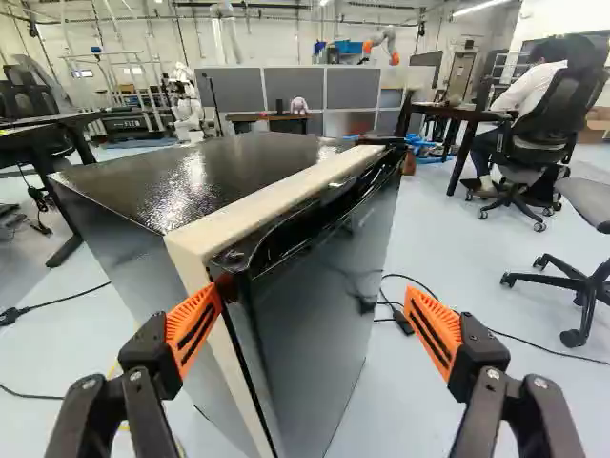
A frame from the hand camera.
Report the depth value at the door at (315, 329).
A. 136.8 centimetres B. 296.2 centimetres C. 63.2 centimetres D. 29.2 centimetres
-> D
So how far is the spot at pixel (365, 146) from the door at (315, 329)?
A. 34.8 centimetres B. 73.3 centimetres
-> A
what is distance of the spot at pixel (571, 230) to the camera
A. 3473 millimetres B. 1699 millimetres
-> B
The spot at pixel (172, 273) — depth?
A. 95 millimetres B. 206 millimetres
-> B
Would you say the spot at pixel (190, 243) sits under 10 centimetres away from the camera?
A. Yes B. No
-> B
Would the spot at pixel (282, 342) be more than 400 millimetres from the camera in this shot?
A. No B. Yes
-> A
